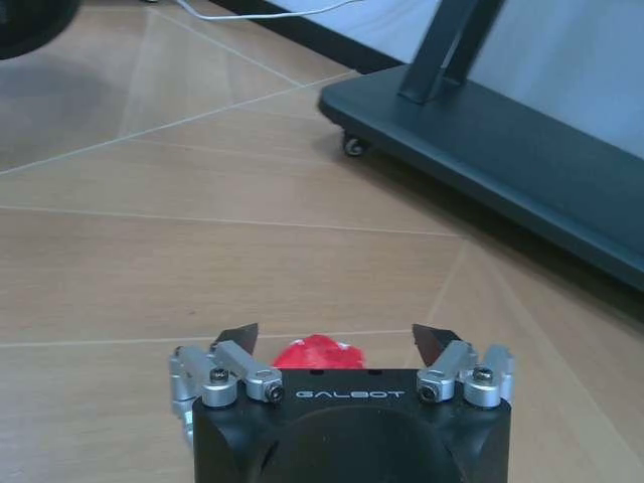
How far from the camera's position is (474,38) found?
0.67 m

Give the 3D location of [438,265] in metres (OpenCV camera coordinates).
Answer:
(0.137, 0.023, 0.446)

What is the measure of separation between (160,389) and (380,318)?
19.3 centimetres

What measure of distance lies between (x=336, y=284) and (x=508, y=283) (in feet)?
0.72

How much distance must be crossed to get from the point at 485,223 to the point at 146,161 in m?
0.44

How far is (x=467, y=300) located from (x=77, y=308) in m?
0.36

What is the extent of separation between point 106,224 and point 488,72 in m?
0.77

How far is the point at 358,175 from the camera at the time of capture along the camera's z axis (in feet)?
1.81

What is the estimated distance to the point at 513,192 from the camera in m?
0.44

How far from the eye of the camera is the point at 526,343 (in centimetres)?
38.9

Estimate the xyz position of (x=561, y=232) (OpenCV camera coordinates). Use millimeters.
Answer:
(266, -13, 424)

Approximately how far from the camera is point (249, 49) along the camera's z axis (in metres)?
0.83

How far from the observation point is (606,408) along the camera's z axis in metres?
0.35

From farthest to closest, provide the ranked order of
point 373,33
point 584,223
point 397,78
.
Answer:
point 373,33 → point 397,78 → point 584,223

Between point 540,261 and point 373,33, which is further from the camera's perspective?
point 373,33

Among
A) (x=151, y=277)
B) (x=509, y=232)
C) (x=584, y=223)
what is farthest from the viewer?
(x=509, y=232)

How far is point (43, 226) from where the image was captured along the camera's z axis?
334 millimetres

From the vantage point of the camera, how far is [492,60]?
2.545 ft

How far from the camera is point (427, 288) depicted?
0.41 metres

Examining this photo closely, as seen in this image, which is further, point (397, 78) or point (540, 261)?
point (397, 78)

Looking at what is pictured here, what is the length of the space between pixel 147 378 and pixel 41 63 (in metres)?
0.52

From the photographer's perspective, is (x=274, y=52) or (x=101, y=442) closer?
(x=101, y=442)

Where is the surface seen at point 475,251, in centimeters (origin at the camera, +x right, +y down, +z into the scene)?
(19.7, 0.8, 48.8)
